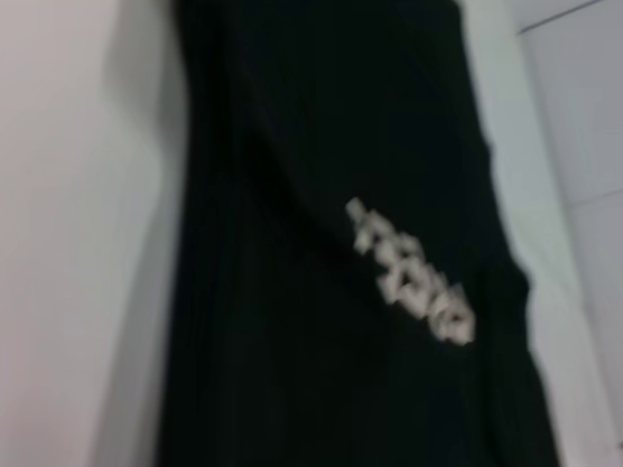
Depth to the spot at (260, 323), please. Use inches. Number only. 10.9
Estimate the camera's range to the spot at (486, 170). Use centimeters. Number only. 69.9
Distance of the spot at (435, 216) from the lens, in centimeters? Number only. 51.9
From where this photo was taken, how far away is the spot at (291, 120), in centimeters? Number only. 35.5
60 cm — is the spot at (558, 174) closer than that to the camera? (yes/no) No
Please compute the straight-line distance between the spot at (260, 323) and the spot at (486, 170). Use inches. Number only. 18.8
